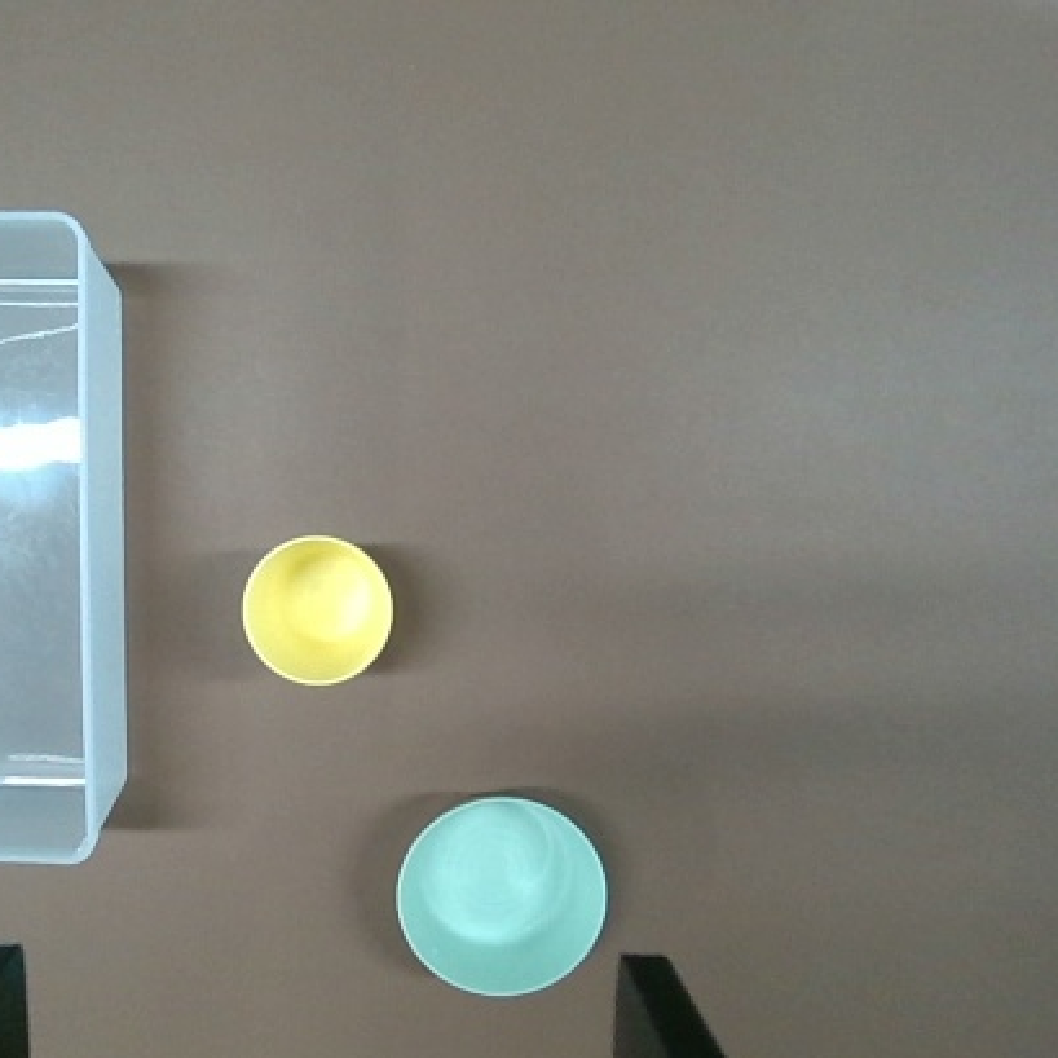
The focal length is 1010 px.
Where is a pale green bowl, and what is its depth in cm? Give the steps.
Pixel: (500, 893)
Edge pixels: (428, 823), (575, 969)
Size in pixels = √((575 - 428)² + (969 - 823)²) = 207 px
Physical size ≈ 11.9 cm
Distance = focal length · physical size / size in pixels = 1010 · 11.9 / 207 = 58.1 cm
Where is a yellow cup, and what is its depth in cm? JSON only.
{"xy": [316, 609], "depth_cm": 59.4}
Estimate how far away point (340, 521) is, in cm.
59.1
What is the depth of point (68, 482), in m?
0.587
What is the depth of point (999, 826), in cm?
61.5
